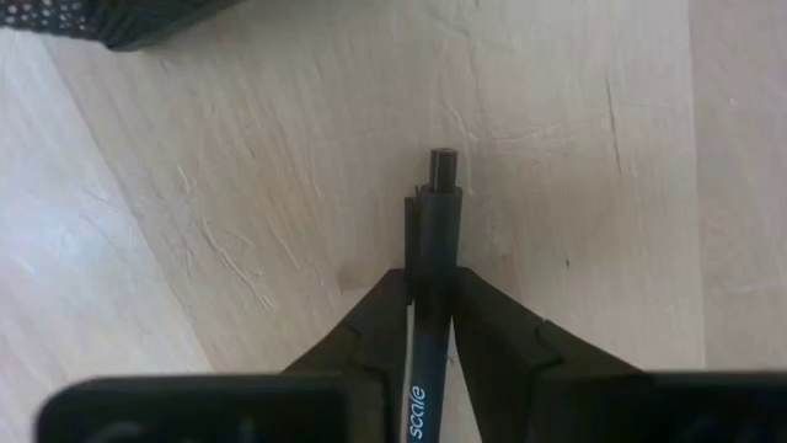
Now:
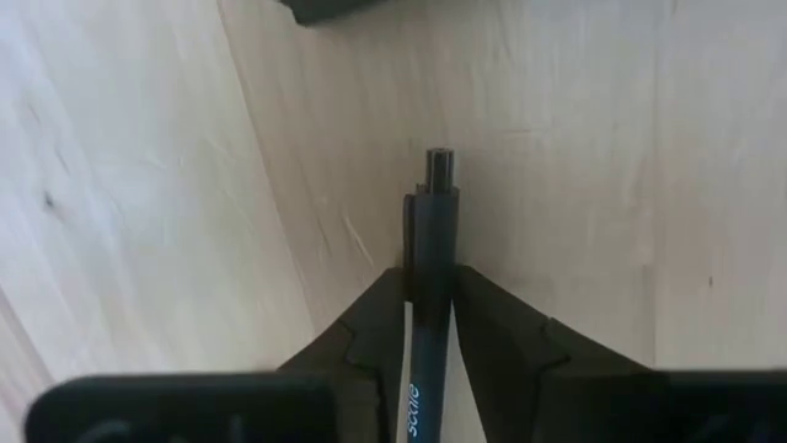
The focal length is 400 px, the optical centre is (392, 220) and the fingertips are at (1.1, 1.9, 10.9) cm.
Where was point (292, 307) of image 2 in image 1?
[172, 324]
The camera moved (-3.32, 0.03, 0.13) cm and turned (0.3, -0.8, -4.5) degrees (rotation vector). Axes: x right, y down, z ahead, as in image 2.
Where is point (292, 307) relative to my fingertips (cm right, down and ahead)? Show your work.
Same point in image 1: (172, 324)
Lens distortion: small
With the camera's turn undone = (172, 324) rotated by (-0.3, 0.8, 4.5) degrees = (171, 308)
Disparity in x = 171 - 292 = -121 px
Pixels from centre = 171 - 392 = -221 px
Depth = (focal length · move right - pixels from centre · move ahead) / disparity = (400 · (-3.32) - (-221) · 0.13) / (-121) = (-1328 - (-28.73)) / (-121) = -1299.27 / (-121) = 10.7 cm
Right of the camera = (x - centre x) · depth / focal length = (292 - 392) · 10.7 / 400 = -2.7 cm
Down from the camera = (y - centre y) · depth / focal length = (307 - 220) · 10.7 / 400 = 2.3 cm
Offset = (right, down, depth) - fingertips = (-2.7, 2.3, 10.7) - (1.1, 1.9, 10.9) = (-3.8, 0.4, -0.2) cm
If I closed now, would that point be between the fingertips? maybe
